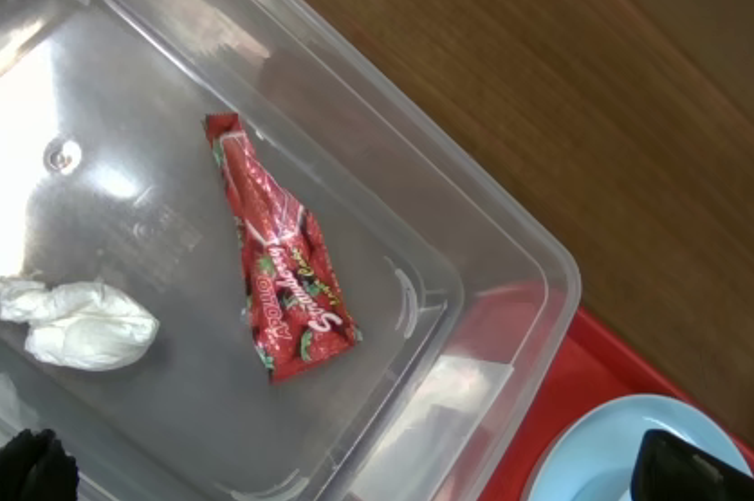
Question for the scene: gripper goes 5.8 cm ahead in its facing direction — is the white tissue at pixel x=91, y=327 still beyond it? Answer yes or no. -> yes
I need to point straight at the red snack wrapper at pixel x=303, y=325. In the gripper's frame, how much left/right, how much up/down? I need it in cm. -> left 2.6 cm, down 9.0 cm
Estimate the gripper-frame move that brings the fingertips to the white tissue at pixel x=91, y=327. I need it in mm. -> left 111 mm, down 64 mm, forward 137 mm
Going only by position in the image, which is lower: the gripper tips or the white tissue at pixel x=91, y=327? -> the gripper tips
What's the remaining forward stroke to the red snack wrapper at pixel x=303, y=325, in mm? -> roughly 180 mm
